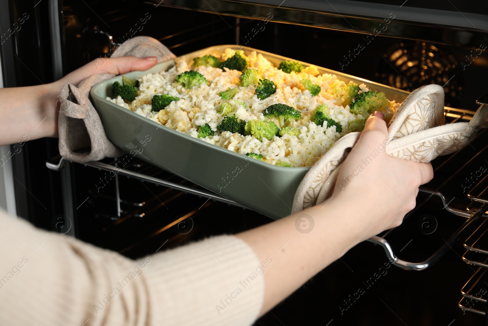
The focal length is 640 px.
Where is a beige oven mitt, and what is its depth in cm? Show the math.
Location: (86, 116)
Opposite edges: (62, 155), (145, 36)
Apparent size = sqrt((145 - 62)^2 + (155 - 36)^2) = 145 px
Real size: about 18.5 cm
Distance from the camera = focal length * real size / apparent size = 640 * 18.5 / 145 = 81.7 cm
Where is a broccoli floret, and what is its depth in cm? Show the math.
Location: (369, 103)
Opposite edges: (350, 108), (387, 98)
Apparent size = sqrt((387 - 350)^2 + (108 - 98)^2) = 38 px
Real size: about 4.6 cm
Distance from the camera = focal length * real size / apparent size = 640 * 4.6 / 38 = 77.5 cm
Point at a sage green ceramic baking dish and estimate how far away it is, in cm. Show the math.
Location: (205, 155)
Opposite edges: (102, 123), (307, 167)
Apparent size = sqrt((307 - 102)^2 + (167 - 123)^2) = 210 px
Real size: about 23.8 cm
Distance from the camera = focal length * real size / apparent size = 640 * 23.8 / 210 = 72.5 cm
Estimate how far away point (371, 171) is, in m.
0.627
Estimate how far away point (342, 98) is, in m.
0.794
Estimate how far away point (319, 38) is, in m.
1.088
